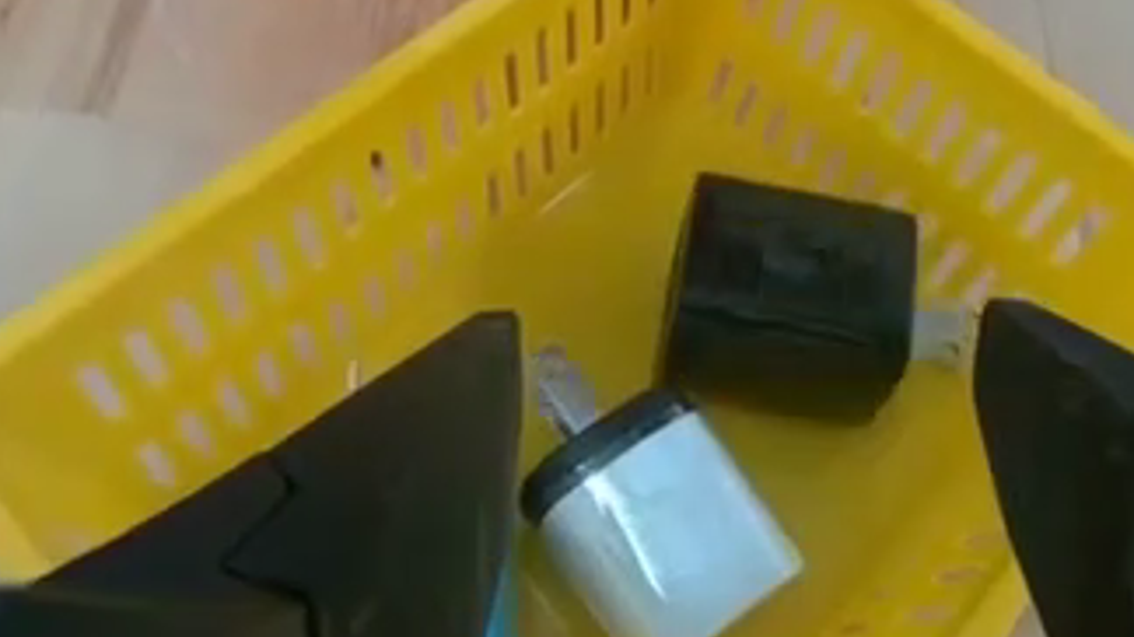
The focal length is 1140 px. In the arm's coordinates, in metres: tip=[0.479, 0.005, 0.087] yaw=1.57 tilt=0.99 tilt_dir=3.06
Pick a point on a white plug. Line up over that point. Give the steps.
White plug: pixel (659, 537)
Where the gripper would land: (684, 559)
Error right in the image ≈ -0.003 m
Error up in the image ≈ 0.003 m
Image right, in the arm's axes = (cos(yaw), sin(yaw)) = (cos(1.57), sin(1.57)) = (0.001, 1.000)
Image up, in the arm's axes = (-sin(yaw), cos(yaw)) = (-1.000, 0.001)
Move = error right × image right + error up × image up = -0.003 × (0.001, 1.000) + 0.003 × (-1.000, 0.001) = (-0.003, -0.003) m
Goal = tip + move = (0.479, 0.005) + (-0.003, -0.003) = (0.476, 0.002) m
Distance to move = √((-0.003)² + (-0.003)²) = 0.004 m
Lined up before the move (within 0.02 m)? 0.004 < 0.02, so yes
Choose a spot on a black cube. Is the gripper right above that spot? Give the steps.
Black cube: pixel (789, 292)
Where the gripper would land: (684, 559)
Error right in the image ≈ 0.017 m
Error up in the image ≈ 0.041 m
Image right, in the arm's axes = (cos(yaw), sin(yaw)) = (cos(1.57), sin(1.57)) = (0.001, 1.000)
Image up, in the arm's axes = (-sin(yaw), cos(yaw)) = (-1.000, 0.001)
Move = error right × image right + error up × image up = 0.017 × (0.001, 1.000) + 0.041 × (-1.000, 0.001) = (-0.041, 0.017) m
Goal = tip + move = (0.479, 0.005) + (-0.041, 0.017) = (0.438, 0.022) m
Distance to move = √((-0.041)² + 0.017²) = 0.044 m
Lined up (within 0.02 m)? 0.044 ≥ 0.02, so no
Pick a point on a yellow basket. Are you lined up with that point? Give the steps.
Yellow basket: pixel (1037, 152)
Where the gripper would land: (684, 559)
Error right in the image ≈ 0.057 m
Error up in the image ≈ 0.061 m
Image right, in the arm's axes = (cos(yaw), sin(yaw)) = (cos(1.57), sin(1.57)) = (0.001, 1.000)
Image up, in the arm's axes = (-sin(yaw), cos(yaw)) = (-1.000, 0.001)
Move = error right × image right + error up × image up = 0.057 × (0.001, 1.000) + 0.061 × (-1.000, 0.001) = (-0.061, 0.057) m
Goal = tip + move = (0.479, 0.005) + (-0.061, 0.057) = (0.418, 0.062) m
Distance to move = √((-0.061)² + 0.057²) = 0.083 m
Lined up (within 0.02 m)? 0.083 ≥ 0.02, so no
